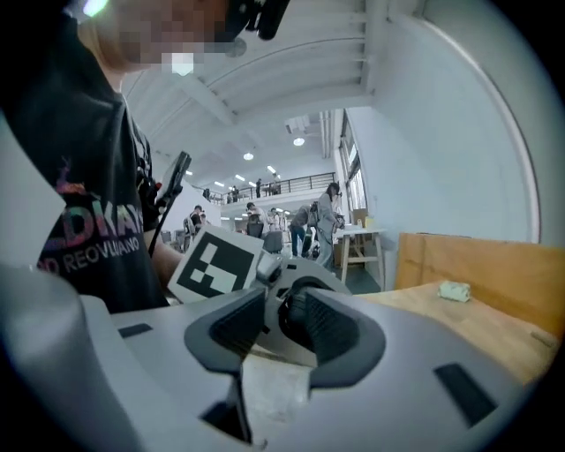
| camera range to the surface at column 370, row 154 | 202.5cm. |
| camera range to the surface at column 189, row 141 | 203.8cm. |
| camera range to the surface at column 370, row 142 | 190.0cm. |
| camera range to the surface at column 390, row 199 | 147.4cm. |
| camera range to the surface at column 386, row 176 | 153.2cm. |
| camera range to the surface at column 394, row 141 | 114.3cm. |
